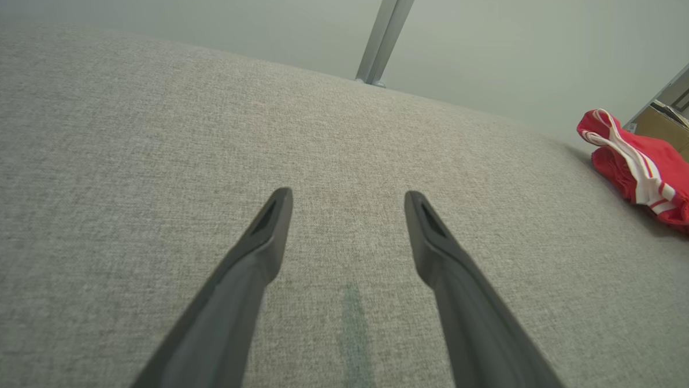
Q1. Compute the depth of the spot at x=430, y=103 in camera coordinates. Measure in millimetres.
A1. 357 millimetres

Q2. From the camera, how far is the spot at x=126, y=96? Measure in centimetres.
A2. 18 centimetres

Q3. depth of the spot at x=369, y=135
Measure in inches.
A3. 9 inches

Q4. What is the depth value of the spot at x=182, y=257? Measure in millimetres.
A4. 120 millimetres

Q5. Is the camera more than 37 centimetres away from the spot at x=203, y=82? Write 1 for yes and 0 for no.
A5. 0

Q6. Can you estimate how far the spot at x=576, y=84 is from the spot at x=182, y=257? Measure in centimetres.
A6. 104 centimetres

